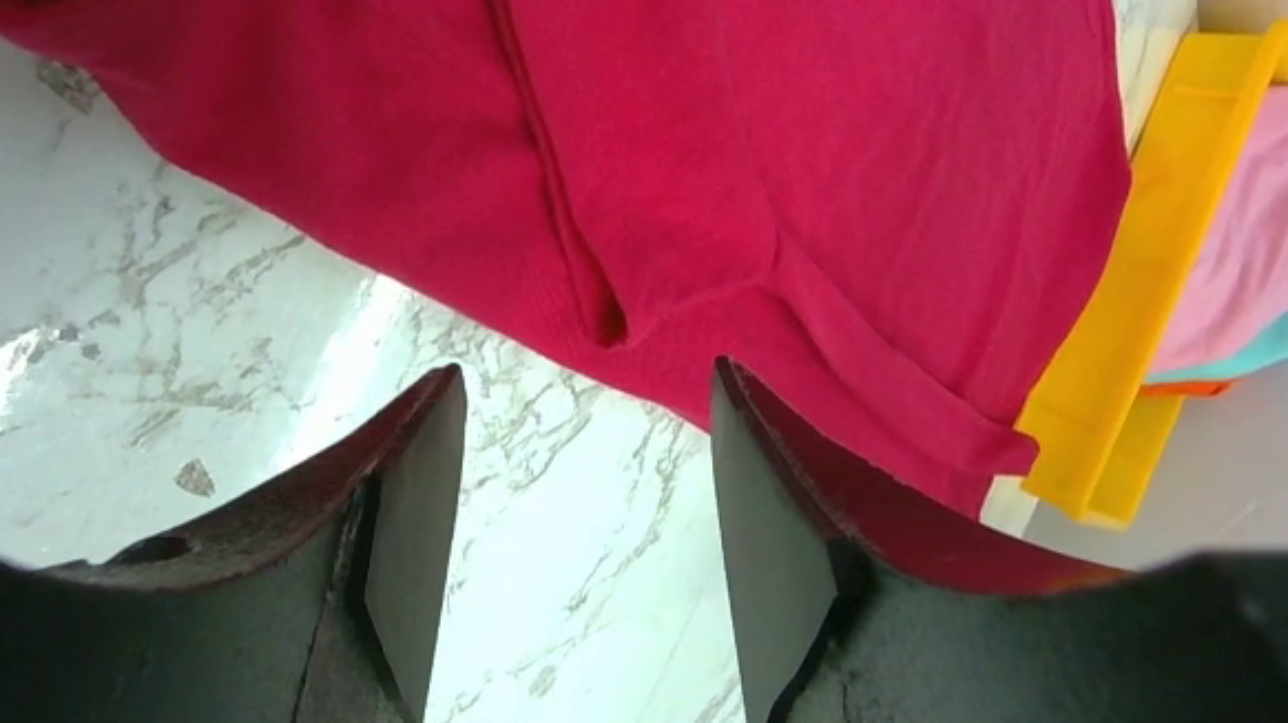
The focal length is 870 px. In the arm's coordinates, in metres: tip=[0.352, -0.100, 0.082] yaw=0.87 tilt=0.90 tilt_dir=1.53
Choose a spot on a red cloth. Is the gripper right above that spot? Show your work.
Red cloth: at (680, 56)
Where the gripper would land: (361, 281)
Error right in the picture ≈ 0.099 m
Error up in the picture ≈ 0.041 m
Picture right, in the arm's axes = (cos(yaw), sin(yaw)) = (cos(0.87), sin(0.87)) = (0.645, 0.764)
Picture up, in the arm's axes = (-sin(yaw), cos(yaw)) = (-0.764, 0.645)
Move = error right × picture right + error up × picture up = 0.099 × (0.645, 0.764) + 0.041 × (-0.764, 0.645) = (0.033, 0.102) m
Goal = tip + move = (0.352, -0.100) + (0.033, 0.102) = (0.385, 0.002) m
Length of the move = √(0.033² + 0.102²) = 0.107 m
Lined up (within 0.02 m)? 0.107 ≥ 0.02, so no
